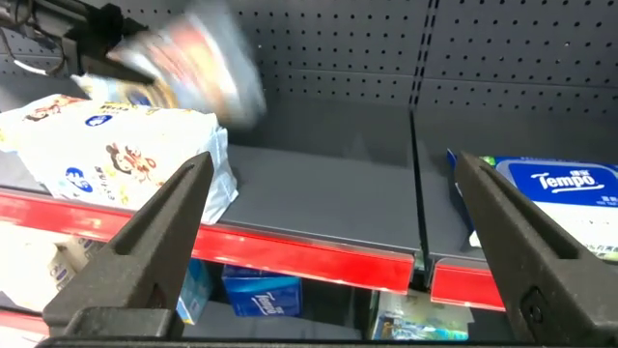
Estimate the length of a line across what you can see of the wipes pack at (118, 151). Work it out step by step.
True span ≈ 11.0 cm
Opposite edges: (109, 206), (127, 104)
Apparent span = √((127 - 109)² + (206 - 104)²) = 104 px
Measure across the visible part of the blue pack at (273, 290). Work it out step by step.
True span ≈ 13.7 cm
Opposite edges: (226, 290), (300, 290)
Apparent span = 300 - 226 = 74 px
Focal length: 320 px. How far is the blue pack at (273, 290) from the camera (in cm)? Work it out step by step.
Distance from the camera = focal length × true span / apparent span = 320 × 13.7 / 74 = 59.2 cm
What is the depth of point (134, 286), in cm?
6.8
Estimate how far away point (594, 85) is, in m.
0.450
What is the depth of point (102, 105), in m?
0.320
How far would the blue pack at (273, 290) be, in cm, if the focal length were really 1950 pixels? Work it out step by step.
Distance from the camera = focal length × true span / apparent span = 1950 × 13.7 / 74 = 361.0 cm
